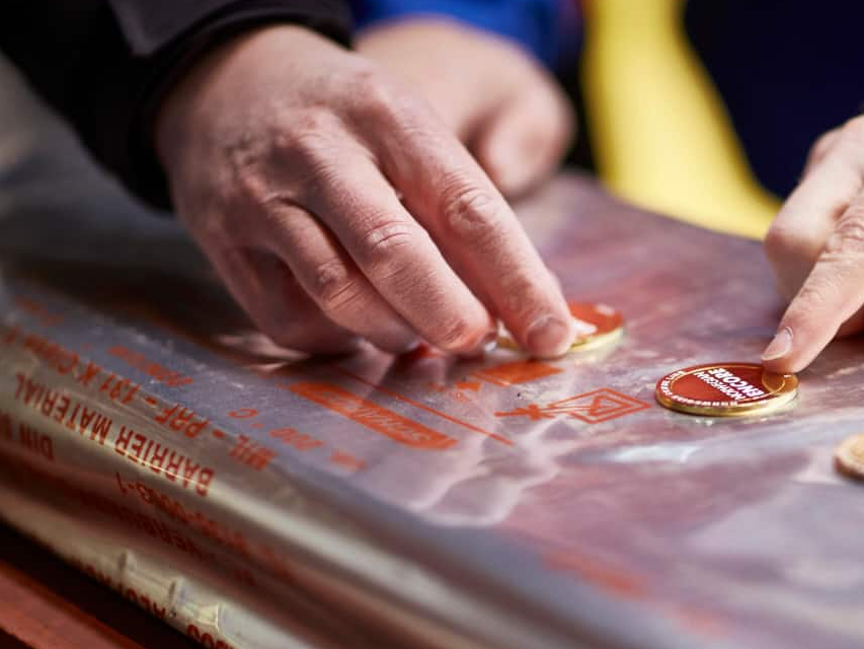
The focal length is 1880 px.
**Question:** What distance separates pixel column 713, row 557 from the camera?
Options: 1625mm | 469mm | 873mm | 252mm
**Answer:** 469mm

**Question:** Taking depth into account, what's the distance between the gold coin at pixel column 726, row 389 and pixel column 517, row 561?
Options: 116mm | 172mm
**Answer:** 116mm

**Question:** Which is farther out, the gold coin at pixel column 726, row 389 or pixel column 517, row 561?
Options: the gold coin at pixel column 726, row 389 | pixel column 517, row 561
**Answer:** the gold coin at pixel column 726, row 389

